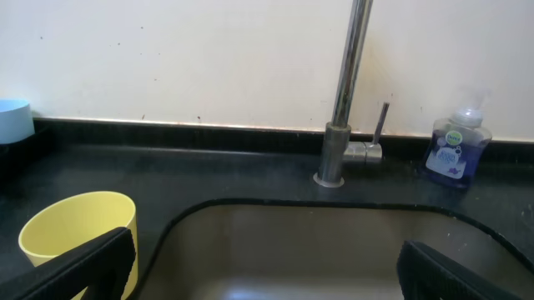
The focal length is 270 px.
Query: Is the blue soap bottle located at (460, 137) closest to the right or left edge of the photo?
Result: right
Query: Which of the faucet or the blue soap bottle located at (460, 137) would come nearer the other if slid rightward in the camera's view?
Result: the faucet
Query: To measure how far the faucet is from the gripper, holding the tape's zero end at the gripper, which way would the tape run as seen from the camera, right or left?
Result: right
